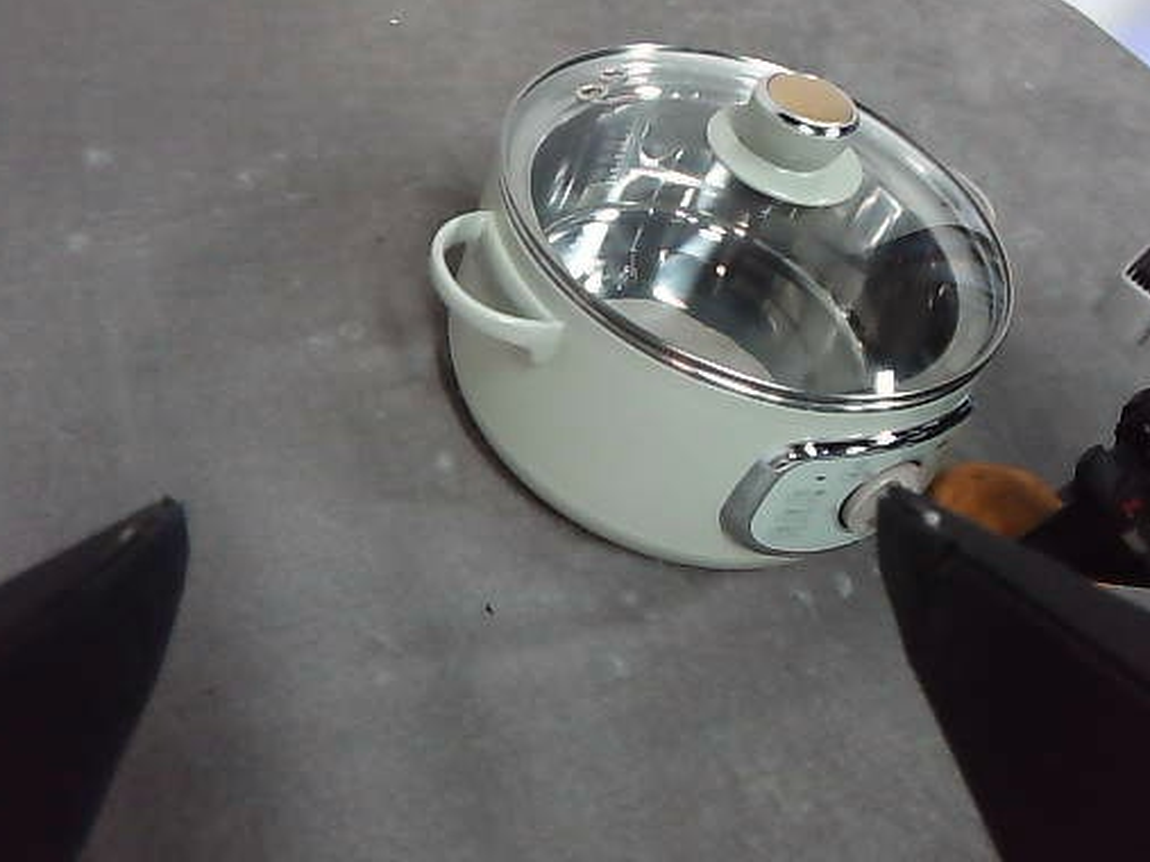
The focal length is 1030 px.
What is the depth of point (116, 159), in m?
0.58
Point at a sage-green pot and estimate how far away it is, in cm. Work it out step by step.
Pixel: (631, 420)
Endpoints: (491, 179), (943, 443)
Span in pixels = sqrt((943 - 491)^2 + (443 - 179)^2) = 523 px
True span ≈ 21.5 cm
Distance from the camera = focal length * true span / span in pixels = 1030 * 21.5 / 523 = 42.3 cm
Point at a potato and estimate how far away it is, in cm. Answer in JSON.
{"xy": [996, 495], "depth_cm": 50.0}
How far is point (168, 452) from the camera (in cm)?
46.2
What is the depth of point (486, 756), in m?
0.40
